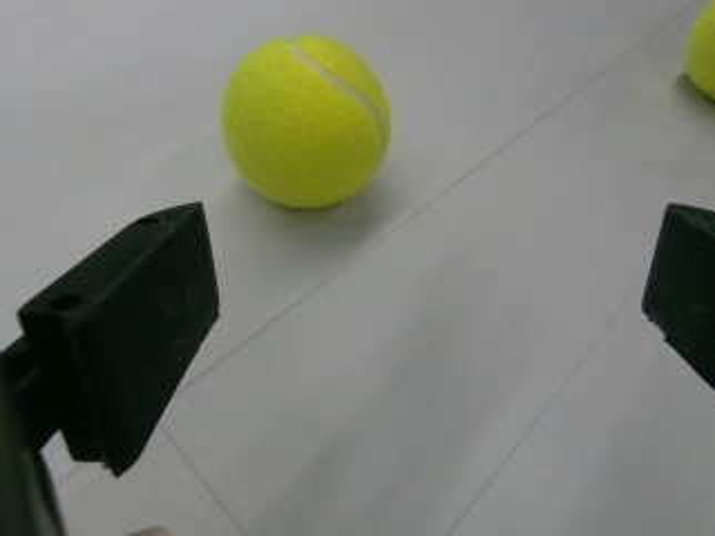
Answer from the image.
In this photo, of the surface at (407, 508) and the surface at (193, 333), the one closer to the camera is the surface at (193, 333).
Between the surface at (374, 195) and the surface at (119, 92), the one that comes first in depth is the surface at (374, 195).
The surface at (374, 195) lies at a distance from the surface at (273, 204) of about 45 millimetres.
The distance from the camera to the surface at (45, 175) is 223 millimetres.
